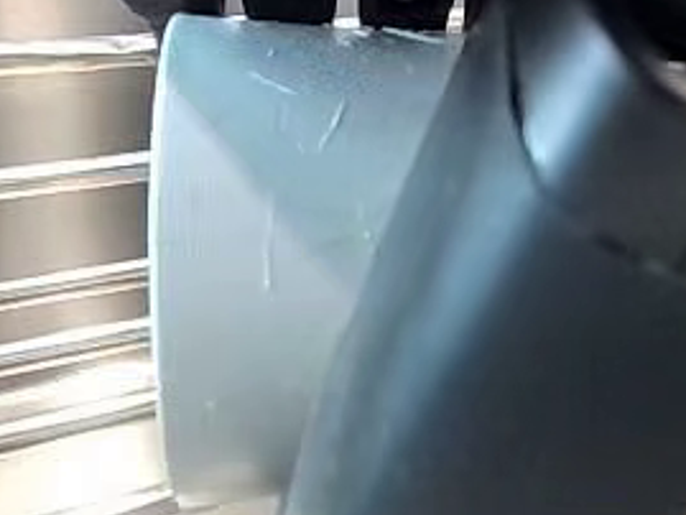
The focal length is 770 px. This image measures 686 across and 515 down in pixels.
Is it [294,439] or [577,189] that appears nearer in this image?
[577,189]

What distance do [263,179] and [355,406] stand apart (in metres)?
0.041

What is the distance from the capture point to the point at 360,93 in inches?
4.06

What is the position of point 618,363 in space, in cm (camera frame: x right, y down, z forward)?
(2.1, 0.8, 5.7)

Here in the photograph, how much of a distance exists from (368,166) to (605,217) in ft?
0.169

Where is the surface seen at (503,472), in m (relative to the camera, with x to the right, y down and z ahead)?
(0.013, 0.017, 0.065)

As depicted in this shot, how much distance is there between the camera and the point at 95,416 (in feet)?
0.541

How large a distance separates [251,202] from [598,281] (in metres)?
0.058

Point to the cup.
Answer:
[258, 266]

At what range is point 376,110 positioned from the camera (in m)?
0.102

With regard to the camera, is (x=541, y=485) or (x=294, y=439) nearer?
(x=541, y=485)

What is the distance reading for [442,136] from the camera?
0.066m

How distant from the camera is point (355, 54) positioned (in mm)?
107

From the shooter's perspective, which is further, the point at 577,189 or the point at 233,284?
the point at 233,284

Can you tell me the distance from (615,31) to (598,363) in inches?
0.97

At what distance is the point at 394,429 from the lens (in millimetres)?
67

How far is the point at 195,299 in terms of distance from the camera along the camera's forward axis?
10.4cm

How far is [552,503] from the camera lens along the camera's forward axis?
67 mm
